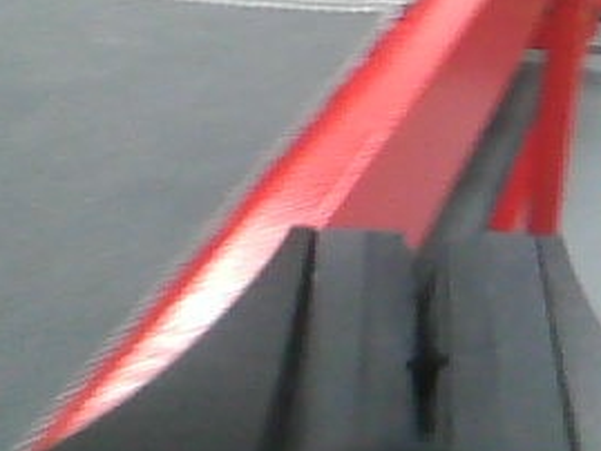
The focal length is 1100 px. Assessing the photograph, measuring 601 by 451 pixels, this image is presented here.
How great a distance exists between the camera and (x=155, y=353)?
1.141 feet

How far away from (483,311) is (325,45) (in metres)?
0.462

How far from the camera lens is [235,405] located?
88 millimetres

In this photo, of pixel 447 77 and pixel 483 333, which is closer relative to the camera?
pixel 483 333

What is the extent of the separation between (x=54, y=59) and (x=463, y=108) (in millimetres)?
225

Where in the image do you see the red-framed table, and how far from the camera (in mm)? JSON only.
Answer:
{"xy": [470, 32], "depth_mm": 605}

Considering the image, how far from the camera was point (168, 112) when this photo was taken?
0.486 meters

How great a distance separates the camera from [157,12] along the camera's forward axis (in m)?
0.594

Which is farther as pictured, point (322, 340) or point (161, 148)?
point (161, 148)

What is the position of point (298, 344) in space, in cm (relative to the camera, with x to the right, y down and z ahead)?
(0.0, 1.1, 10.2)

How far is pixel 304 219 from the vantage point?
0.416 meters

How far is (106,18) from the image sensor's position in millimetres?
585

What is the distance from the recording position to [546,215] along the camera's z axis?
1357mm

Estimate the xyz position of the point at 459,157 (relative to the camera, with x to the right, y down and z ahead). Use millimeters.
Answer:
(90, -38, 625)

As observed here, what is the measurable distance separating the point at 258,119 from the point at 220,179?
0.177ft

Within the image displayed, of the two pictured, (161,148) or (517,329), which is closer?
(517,329)

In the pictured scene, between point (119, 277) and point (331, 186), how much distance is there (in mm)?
96

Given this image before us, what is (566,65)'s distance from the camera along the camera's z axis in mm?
1190
